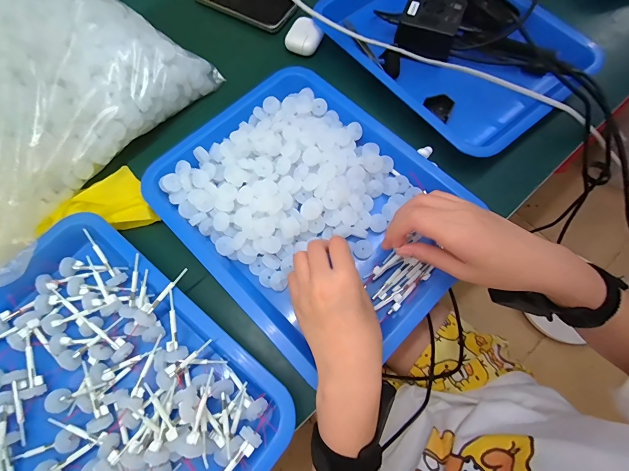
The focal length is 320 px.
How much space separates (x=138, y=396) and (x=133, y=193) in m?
0.212

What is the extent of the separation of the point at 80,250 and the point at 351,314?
0.311 meters

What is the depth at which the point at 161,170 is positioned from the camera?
0.376 metres

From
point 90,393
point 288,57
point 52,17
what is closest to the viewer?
point 90,393

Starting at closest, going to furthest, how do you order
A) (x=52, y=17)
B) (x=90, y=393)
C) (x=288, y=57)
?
(x=90, y=393)
(x=52, y=17)
(x=288, y=57)

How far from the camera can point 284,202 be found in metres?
0.358

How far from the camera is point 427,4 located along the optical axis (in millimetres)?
430

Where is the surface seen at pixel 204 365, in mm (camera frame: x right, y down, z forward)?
(-109, 130, 322)

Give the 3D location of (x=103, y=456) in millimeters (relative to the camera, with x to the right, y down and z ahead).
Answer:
(-188, 197, 288)

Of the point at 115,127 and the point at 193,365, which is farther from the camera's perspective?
the point at 115,127

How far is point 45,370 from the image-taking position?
12.69 inches

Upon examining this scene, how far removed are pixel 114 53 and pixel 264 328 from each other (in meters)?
0.342

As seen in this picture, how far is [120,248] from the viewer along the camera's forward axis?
1.131ft

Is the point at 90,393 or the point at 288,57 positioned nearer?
the point at 90,393

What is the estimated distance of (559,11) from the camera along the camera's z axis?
0.532m

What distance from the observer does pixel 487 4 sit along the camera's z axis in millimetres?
478

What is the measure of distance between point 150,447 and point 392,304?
0.842 ft

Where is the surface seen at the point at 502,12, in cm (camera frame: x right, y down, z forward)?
(27.3, -32.5, 46.9)

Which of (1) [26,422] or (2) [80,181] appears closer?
(1) [26,422]

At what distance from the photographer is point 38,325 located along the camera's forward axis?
33.1cm

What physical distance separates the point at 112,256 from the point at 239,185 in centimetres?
16.1

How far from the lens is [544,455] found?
0.962 ft

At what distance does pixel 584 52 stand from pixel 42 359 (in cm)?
74.3
